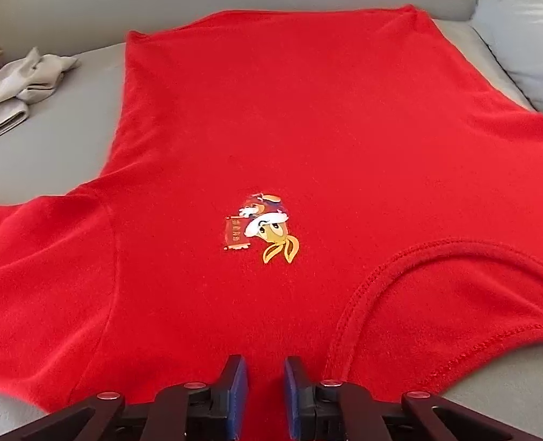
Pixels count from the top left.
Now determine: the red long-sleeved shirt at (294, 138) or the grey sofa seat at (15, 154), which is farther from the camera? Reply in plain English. Of the pair the red long-sleeved shirt at (294, 138) and the grey sofa seat at (15, 154), the one farther out is the grey sofa seat.
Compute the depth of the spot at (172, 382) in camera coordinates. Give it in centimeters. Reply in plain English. The z-distance from the camera to the spot at (172, 382) is 15.2 centimeters.
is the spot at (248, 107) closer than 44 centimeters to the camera Yes.
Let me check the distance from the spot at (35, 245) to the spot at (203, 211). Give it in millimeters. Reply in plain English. The segment joining the spot at (35, 245) and the spot at (203, 211) has a length of 112 millimeters.
